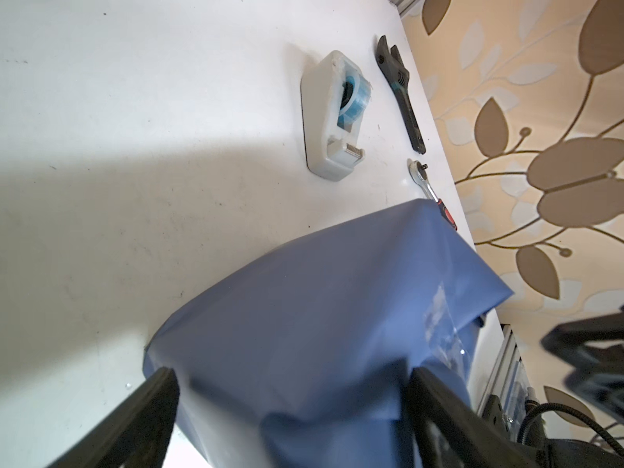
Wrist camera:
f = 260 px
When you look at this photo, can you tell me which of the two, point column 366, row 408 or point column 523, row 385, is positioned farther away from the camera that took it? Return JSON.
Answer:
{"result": "point column 523, row 385"}
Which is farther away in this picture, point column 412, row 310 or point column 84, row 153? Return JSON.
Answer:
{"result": "point column 84, row 153"}
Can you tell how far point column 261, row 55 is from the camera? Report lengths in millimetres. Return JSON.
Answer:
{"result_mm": 266}
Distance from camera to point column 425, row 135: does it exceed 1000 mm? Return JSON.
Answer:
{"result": false}
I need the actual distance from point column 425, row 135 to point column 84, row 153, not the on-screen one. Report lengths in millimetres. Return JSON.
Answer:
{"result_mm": 535}
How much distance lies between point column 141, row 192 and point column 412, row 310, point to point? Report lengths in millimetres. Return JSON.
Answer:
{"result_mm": 171}
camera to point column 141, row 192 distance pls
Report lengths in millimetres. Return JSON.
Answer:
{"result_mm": 165}
